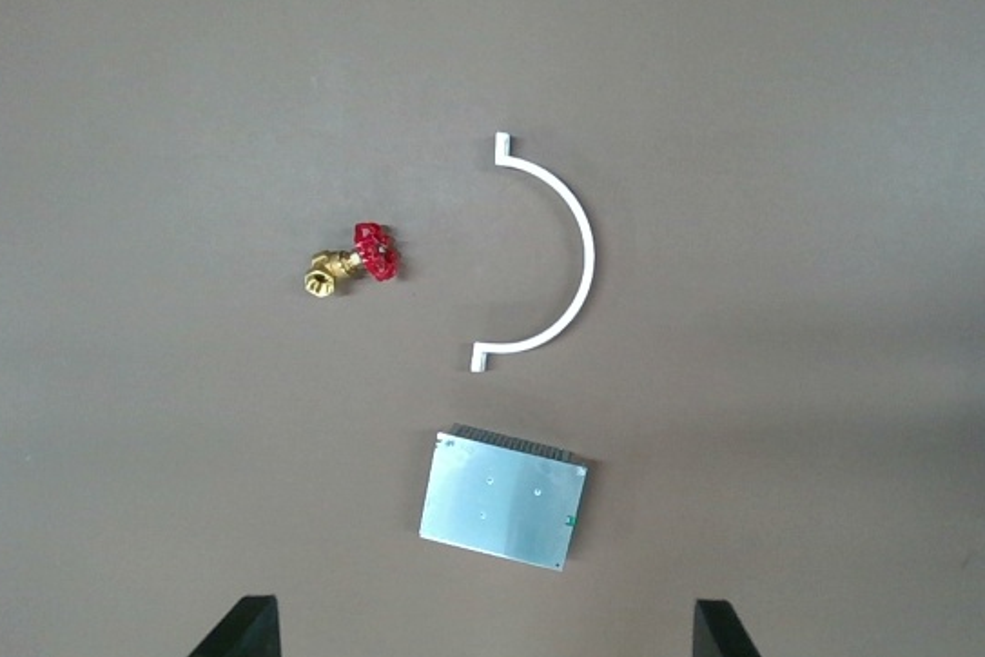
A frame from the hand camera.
how far is the metal box away from the gripper tips
In inches, please. Reply in plain English. Write "unknown" for anything that's not in the picture. Answer: The Euclidean distance from the gripper fingertips to the metal box is 17.5 inches.
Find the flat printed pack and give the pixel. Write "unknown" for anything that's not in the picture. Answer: unknown
